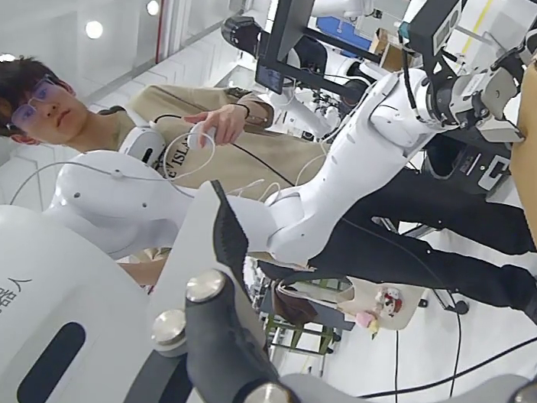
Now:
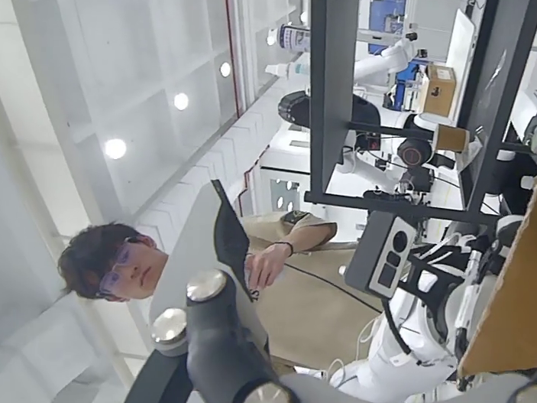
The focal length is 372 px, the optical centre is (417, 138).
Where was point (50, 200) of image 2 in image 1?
out of view
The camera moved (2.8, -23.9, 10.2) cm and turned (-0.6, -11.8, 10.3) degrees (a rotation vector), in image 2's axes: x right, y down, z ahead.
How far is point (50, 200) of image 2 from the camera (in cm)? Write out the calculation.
Match in image 1: out of view, so can't triangulate
Depth by eye ≈ 294.3 cm
